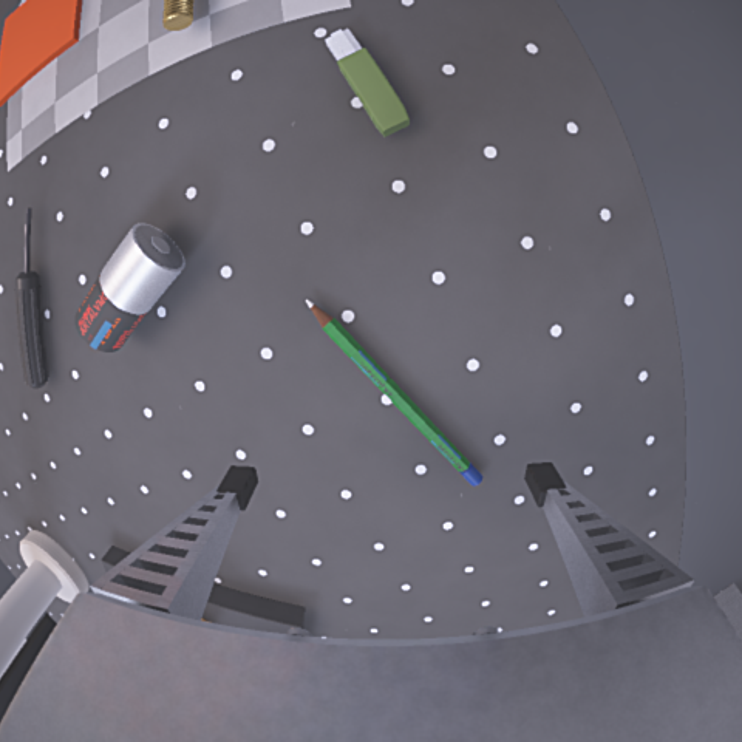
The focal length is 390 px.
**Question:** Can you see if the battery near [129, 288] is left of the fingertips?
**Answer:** yes

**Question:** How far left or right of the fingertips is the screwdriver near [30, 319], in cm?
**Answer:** left by 22.6 centimetres

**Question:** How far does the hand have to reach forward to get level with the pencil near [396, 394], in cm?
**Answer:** approx. 5.8 centimetres

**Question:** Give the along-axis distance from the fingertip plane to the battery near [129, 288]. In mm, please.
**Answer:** approx. 39 millimetres

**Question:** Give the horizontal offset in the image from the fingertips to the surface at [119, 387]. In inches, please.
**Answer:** left by 6.4 inches

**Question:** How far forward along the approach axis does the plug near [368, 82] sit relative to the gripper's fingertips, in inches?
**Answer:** approx. 2.3 inches

